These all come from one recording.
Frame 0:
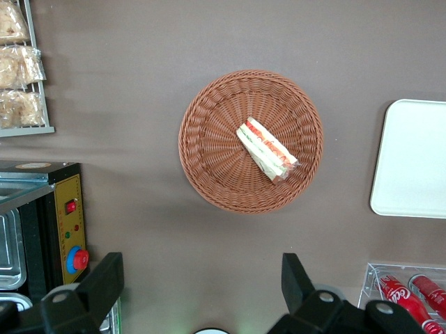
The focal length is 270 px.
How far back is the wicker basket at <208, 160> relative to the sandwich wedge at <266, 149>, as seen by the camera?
~0.084 metres

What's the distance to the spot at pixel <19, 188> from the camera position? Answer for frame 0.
~0.481 metres

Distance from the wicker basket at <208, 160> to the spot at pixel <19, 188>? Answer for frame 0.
~0.355 metres

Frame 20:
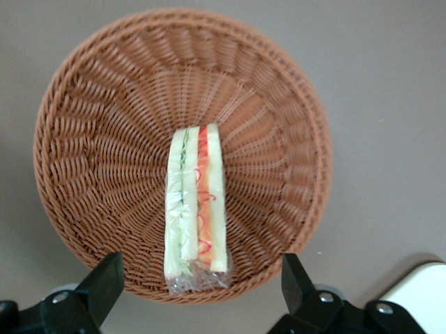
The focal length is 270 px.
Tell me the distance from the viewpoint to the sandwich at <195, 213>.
~0.227 metres

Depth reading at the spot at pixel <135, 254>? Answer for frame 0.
~0.650 metres

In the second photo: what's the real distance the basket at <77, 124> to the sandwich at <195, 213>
~0.162 metres

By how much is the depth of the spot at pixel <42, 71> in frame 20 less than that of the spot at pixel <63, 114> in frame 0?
0.282 metres

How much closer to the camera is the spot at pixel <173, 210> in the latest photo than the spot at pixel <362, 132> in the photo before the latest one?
0.367 metres

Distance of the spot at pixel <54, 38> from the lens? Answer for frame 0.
~0.551 metres

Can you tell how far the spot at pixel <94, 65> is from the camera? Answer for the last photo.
~0.253 metres

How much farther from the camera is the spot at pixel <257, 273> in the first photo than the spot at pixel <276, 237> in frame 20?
0.372 metres

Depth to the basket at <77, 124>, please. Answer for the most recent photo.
~0.279 metres

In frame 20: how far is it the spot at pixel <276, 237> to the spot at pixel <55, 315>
~0.231 metres

